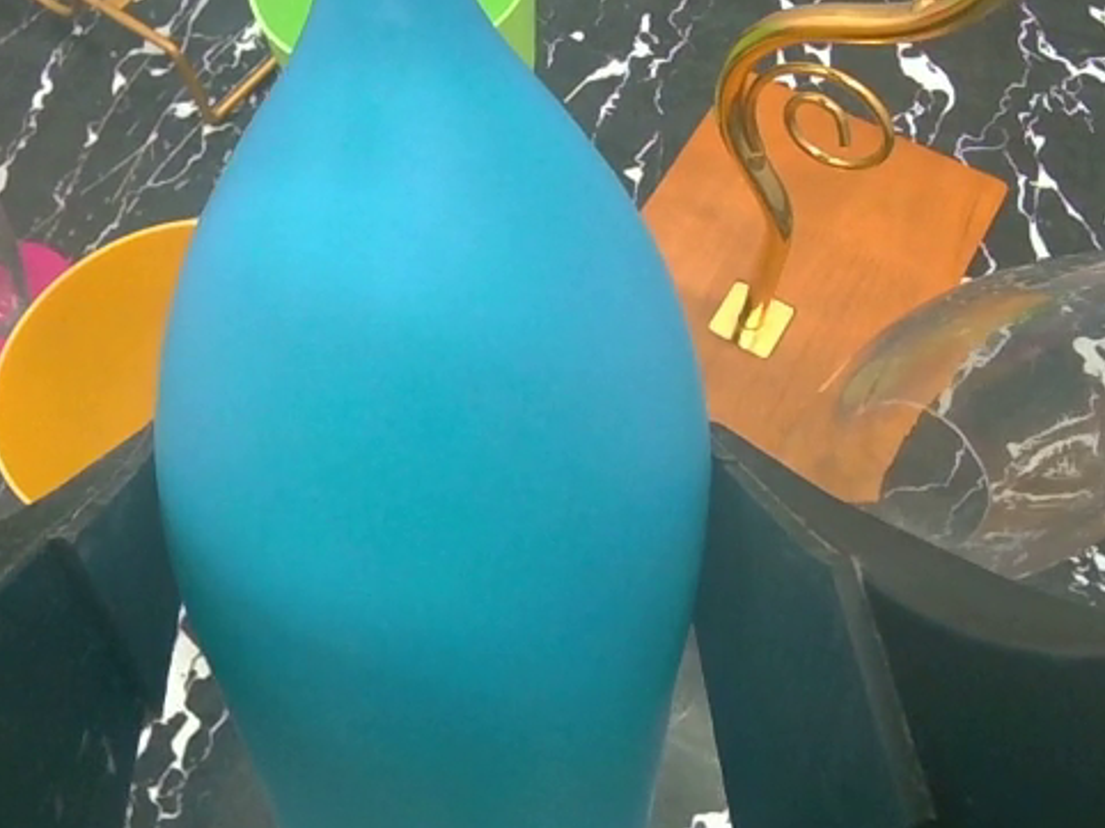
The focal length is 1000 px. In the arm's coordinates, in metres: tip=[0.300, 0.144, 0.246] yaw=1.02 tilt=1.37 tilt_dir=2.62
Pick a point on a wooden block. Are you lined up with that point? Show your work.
Wooden block: at (895, 221)
Spot straight below the gripper: (443, 440)
Error right in the image ≈ 0.157 m
Error up in the image ≈ 0.163 m
Image right, in the arm's axes = (cos(yaw), sin(yaw)) = (cos(1.02), sin(1.02)) = (0.523, 0.852)
Image up, in the arm's axes = (-sin(yaw), cos(yaw)) = (-0.852, 0.523)
Move = error right * image right + error up * image up = 0.157 * (0.523, 0.852) + 0.163 * (-0.852, 0.523) = (-0.057, 0.219) m
Goal = tip + move = (0.300, 0.144) + (-0.057, 0.219) = (0.243, 0.363) m
Distance to move = sqrt((-0.057)^2 + 0.219^2) = 0.226 m
Lined up (within 0.02 m)? 0.226 >= 0.02, so no
